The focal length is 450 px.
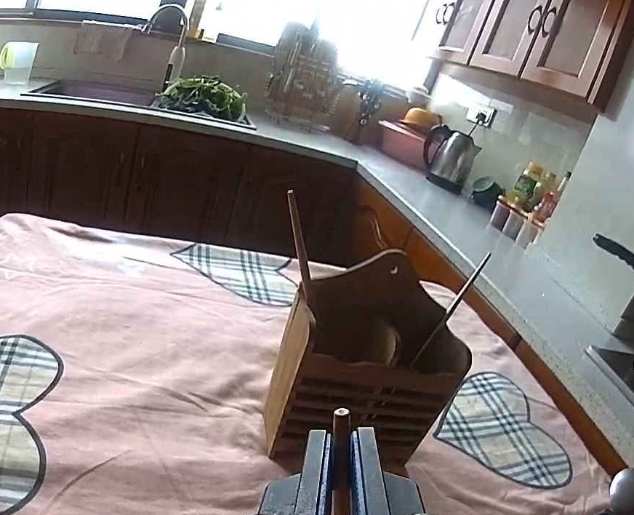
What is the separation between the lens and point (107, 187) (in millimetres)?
1335

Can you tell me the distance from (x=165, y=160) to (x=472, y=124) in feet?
4.204

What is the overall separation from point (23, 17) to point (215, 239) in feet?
4.728

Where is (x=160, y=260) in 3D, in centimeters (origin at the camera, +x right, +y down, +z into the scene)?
(-22.0, 0.0, 60.7)

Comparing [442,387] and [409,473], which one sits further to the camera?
[409,473]

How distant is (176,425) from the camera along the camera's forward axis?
0.360 metres

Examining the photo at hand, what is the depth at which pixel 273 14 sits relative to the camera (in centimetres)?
188.8

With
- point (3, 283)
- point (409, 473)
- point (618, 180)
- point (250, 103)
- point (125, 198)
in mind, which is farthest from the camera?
point (250, 103)

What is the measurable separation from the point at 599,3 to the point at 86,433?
1435mm

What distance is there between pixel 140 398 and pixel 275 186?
3.860ft

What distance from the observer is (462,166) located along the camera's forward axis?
1.621m

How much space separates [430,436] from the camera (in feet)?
1.487

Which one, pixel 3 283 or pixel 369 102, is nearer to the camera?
pixel 3 283

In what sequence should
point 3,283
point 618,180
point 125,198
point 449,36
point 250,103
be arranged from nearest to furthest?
1. point 3,283
2. point 618,180
3. point 125,198
4. point 449,36
5. point 250,103

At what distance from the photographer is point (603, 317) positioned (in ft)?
2.871

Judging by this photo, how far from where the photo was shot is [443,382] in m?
0.360

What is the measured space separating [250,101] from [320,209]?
62.5 centimetres

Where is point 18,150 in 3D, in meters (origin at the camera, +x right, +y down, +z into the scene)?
(-0.946, -0.378, 1.180)

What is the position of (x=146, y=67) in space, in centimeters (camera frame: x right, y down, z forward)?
(-69.9, -80.6, 165.1)

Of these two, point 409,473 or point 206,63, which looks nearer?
point 409,473

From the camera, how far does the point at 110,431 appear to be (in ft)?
1.063

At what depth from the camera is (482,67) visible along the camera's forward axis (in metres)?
1.385

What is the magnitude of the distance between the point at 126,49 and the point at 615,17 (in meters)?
1.716
